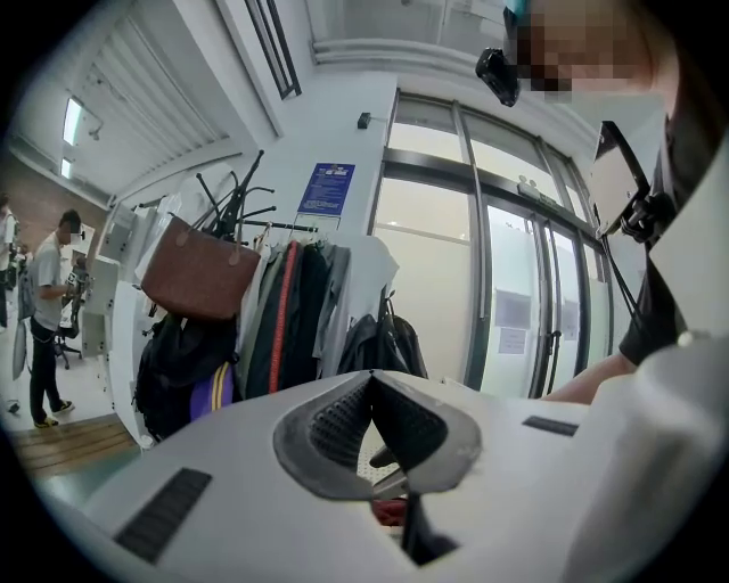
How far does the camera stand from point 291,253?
614 millimetres

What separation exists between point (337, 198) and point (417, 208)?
29.09 inches

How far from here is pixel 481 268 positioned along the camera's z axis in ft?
3.876

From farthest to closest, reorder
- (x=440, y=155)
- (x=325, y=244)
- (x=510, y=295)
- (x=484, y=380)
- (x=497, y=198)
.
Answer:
(x=440, y=155), (x=497, y=198), (x=510, y=295), (x=484, y=380), (x=325, y=244)

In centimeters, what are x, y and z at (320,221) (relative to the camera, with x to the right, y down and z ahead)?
(-28.3, -41.6, 98.1)

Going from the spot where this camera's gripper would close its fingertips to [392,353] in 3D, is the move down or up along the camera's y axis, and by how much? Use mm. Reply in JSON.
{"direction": "down", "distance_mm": 172}

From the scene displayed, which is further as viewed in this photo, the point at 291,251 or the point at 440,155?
the point at 440,155

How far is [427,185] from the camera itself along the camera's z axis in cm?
144.0

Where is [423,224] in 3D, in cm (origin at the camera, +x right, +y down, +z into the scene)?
(46.4, -54.8, 135.5)

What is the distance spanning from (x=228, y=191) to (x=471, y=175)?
1866 mm

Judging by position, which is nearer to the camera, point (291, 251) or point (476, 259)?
point (291, 251)

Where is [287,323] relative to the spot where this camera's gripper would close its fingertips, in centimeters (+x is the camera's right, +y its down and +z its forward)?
(-27.8, 6.1, 43.6)

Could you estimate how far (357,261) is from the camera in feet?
2.615

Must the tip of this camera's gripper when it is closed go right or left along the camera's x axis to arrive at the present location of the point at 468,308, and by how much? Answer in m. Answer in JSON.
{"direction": "right", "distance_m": 0.773}

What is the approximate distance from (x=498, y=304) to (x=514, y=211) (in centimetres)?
100.5

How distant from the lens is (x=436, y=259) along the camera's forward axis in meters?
1.295

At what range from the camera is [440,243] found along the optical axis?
1321mm

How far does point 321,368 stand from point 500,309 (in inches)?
55.17

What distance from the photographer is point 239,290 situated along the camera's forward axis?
18.91 inches

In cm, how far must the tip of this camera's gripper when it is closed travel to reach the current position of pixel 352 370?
57.1

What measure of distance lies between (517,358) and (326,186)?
6.548 feet

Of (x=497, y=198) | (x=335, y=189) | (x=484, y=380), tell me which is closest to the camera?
(x=335, y=189)

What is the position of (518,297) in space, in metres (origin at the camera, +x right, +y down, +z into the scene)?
(1.304, 0.065, 1.208)

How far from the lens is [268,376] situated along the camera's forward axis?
1.615 feet

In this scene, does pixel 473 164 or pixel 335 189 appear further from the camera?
pixel 473 164

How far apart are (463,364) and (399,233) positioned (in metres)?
1.139

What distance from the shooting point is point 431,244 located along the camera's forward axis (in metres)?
1.320
